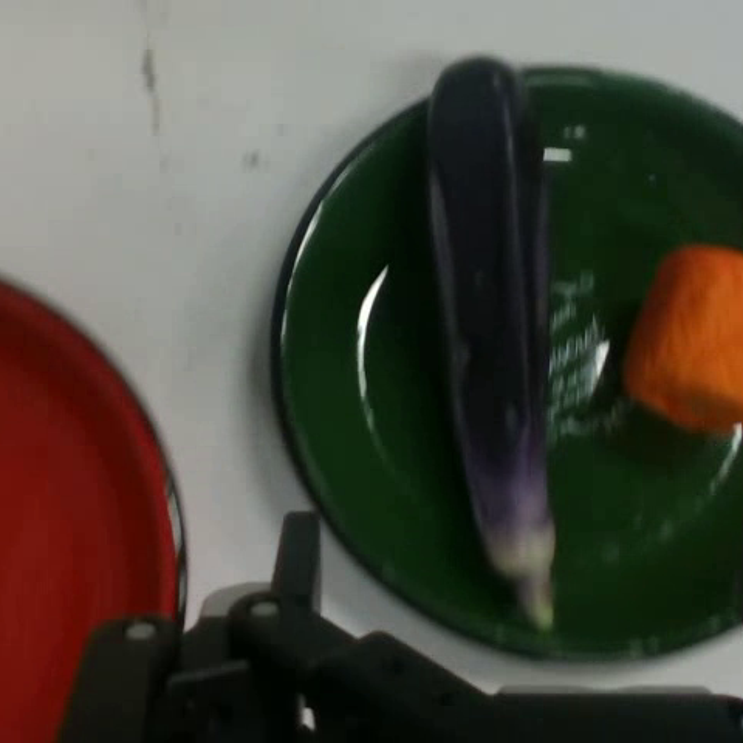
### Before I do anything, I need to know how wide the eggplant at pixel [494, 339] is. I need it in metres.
The eggplant at pixel [494, 339]: about 0.035 m.

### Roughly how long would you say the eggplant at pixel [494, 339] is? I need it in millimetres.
It measures roughly 180 mm.

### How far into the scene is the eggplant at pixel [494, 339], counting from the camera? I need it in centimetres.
Looks like 31.5 cm.

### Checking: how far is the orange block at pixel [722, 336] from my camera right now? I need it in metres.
0.313 m or so.

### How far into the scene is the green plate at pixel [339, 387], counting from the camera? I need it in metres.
Looks like 0.356 m.

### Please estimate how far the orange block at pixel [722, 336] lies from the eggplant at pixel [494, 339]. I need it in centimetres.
Looks like 7.5 cm.

